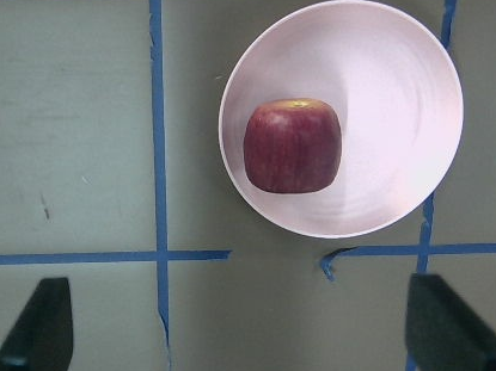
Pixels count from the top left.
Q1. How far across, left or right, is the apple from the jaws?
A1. Should be 2.0 inches right.

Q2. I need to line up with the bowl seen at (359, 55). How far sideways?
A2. For the bowl: 4.5 inches right.

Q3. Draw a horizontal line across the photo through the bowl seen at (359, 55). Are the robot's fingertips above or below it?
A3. In the photo, the robot's fingertips are below the bowl seen at (359, 55).

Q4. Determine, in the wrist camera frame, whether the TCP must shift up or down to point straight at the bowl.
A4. Looks like up.

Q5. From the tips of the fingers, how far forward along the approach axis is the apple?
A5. 9.9 inches ahead.

